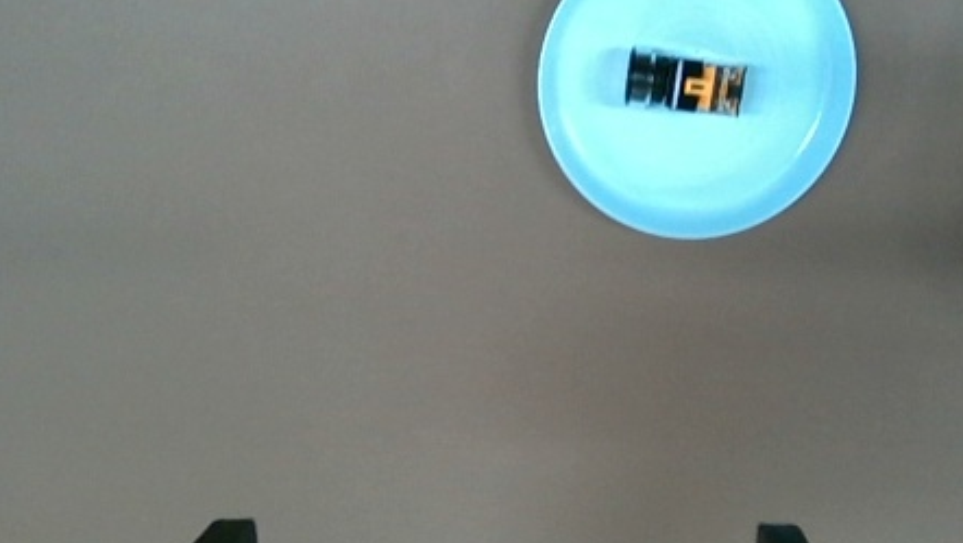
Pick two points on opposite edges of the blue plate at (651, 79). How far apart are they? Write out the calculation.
Physical size ≈ 18.5 cm
Edges: (539, 79), (855, 79)
Size in pixels = 855 - 539 = 316 px
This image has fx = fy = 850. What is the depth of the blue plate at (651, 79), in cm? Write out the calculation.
Distance from the camera = focal length * physical size / size in pixels = 850 * 18.5 / 316 = 49.8 cm
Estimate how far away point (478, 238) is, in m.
0.550
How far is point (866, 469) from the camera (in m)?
0.588
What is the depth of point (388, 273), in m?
0.561
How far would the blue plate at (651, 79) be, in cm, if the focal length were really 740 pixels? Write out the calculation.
Distance from the camera = focal length * physical size / size in pixels = 740 * 18.5 / 316 = 43.3 cm
